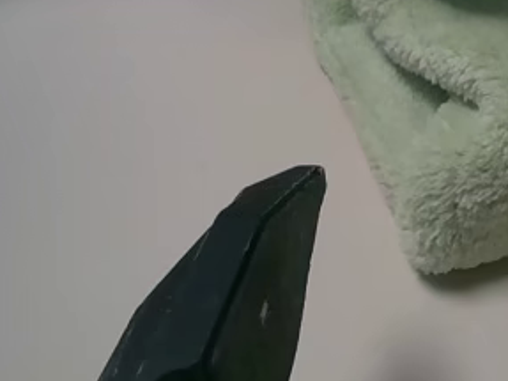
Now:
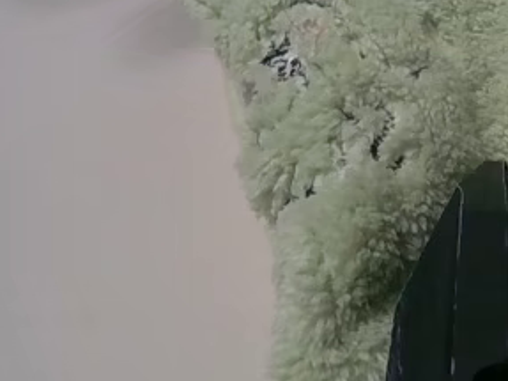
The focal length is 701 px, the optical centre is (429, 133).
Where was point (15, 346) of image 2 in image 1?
[161, 153]
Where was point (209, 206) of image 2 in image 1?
[296, 79]
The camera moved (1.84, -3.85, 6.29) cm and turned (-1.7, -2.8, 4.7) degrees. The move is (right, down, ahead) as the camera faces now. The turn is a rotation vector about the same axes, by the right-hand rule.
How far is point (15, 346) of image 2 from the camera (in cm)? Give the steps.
In image 1: (161, 153)
Lens distortion: too large to triangulate
Estimated depth ~ 14.4 cm
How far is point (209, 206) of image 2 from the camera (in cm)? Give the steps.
In image 1: (296, 79)
Lens distortion: small
Without the rotation = (296, 79) rotated by (1.7, 2.8, -4.7) degrees = (326, 68)
Disparity in y = 68 - 206 = -138 px
Pixels from centre = 68 - 133 = -65 px
Depth = (focal length * move down - pixels from centre * move ahead) / disparity = (701 * (-3.85) - (-65) * 6.29) / (-138) = (-2698.85 - (-408.85)) / (-138) = -2290 / (-138) = 16.6 cm
